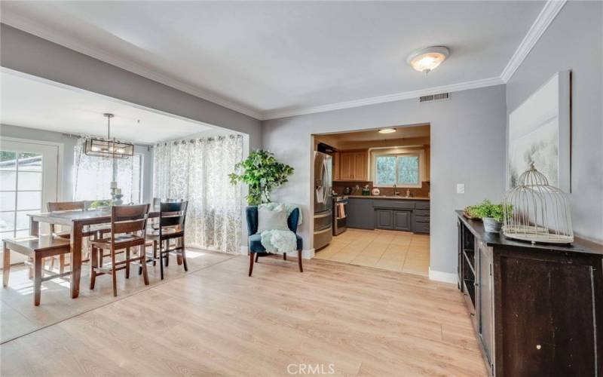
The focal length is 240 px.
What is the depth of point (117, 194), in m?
3.71
